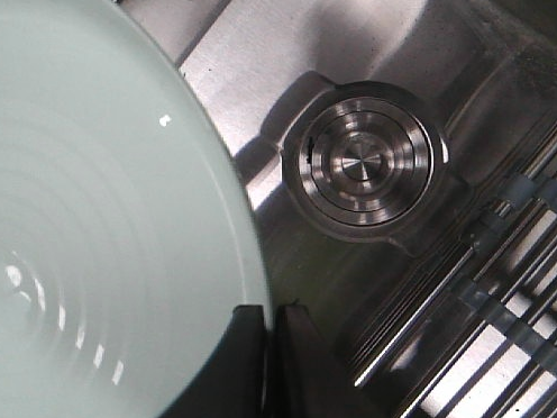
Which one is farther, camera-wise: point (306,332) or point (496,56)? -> From the camera's viewpoint, the farther of point (306,332) and point (496,56) is point (496,56).
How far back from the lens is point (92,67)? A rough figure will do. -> The range from the camera to point (92,67) is 15cm.
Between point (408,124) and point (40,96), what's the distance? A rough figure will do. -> As the crow flies, point (408,124) to point (40,96) is 34cm.
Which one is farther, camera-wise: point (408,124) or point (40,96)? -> Of point (408,124) and point (40,96), the one sitting further away is point (408,124).
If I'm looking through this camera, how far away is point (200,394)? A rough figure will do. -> From the viewpoint of this photo, point (200,394) is 8cm away.
